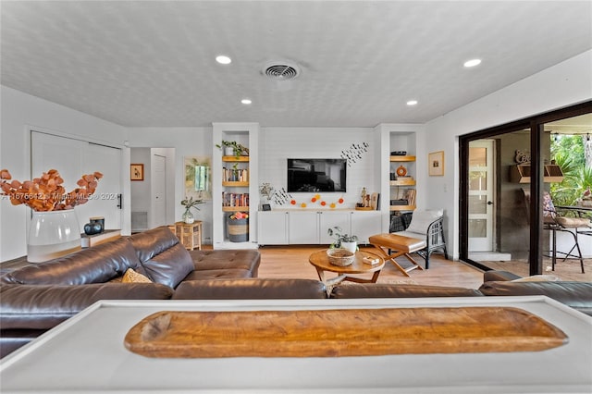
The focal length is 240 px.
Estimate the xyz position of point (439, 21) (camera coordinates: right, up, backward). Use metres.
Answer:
(1.00, 1.22, -1.63)

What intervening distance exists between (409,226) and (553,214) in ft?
5.47

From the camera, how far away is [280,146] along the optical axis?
186 inches

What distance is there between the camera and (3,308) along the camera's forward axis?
0.91 meters

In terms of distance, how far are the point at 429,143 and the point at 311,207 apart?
8.09ft

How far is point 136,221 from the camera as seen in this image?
223 inches

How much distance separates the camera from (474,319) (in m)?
0.69

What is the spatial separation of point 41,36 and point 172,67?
0.89 meters

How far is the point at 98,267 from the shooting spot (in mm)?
1350

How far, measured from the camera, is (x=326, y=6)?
1.51m

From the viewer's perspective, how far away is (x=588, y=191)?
226 cm

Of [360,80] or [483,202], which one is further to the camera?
[483,202]

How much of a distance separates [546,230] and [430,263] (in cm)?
137

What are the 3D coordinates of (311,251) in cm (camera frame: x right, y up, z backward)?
(27, -97, -423)

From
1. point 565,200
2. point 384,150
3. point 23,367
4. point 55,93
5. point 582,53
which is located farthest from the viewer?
point 384,150

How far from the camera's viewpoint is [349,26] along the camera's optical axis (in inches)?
66.6

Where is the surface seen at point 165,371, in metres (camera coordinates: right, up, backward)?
(-0.27, -0.36, -0.49)

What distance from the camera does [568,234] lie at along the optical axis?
2520 mm

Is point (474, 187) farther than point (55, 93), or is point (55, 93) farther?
point (474, 187)

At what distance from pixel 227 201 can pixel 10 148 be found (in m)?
2.74

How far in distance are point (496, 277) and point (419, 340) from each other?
1.50m

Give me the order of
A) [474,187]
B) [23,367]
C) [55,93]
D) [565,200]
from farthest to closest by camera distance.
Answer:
[474,187] → [55,93] → [565,200] → [23,367]
